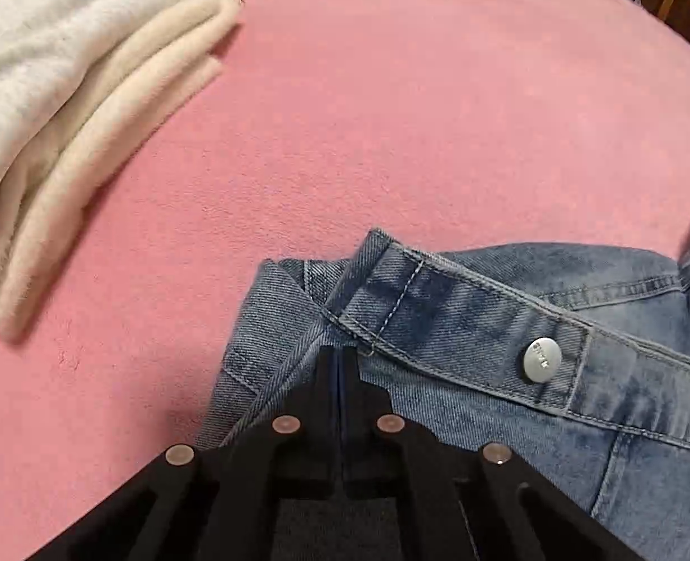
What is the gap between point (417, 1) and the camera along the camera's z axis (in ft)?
0.917

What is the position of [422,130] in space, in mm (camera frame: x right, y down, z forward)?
(46, -88, 188)

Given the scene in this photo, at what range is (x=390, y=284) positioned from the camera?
0.139 m

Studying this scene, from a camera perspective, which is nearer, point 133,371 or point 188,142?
point 133,371

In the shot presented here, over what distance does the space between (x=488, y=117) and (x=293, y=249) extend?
15.7cm

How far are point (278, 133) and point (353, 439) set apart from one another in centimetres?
16.6

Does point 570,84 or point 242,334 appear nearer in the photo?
point 242,334

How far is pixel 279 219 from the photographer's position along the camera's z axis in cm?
16.0

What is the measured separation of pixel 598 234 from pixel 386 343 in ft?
0.479

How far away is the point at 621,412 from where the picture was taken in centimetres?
11.7

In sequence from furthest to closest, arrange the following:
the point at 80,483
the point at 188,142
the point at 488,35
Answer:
the point at 488,35
the point at 188,142
the point at 80,483

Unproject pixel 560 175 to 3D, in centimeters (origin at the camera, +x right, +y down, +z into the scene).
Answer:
(13.5, -6.5, 17.9)

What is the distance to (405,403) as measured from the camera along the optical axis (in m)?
0.128

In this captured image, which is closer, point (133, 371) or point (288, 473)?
point (288, 473)

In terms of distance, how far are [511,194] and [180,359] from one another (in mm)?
184

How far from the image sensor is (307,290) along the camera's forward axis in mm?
144

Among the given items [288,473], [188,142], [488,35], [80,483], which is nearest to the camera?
[288,473]

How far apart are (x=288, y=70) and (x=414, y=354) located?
206mm

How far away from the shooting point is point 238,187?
0.550 ft

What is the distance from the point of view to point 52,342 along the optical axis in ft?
0.417

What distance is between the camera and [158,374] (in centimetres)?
12.8

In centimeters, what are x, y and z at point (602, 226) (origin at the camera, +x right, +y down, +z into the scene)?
(15.7, -3.1, 16.6)

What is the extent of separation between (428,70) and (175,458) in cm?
26.6
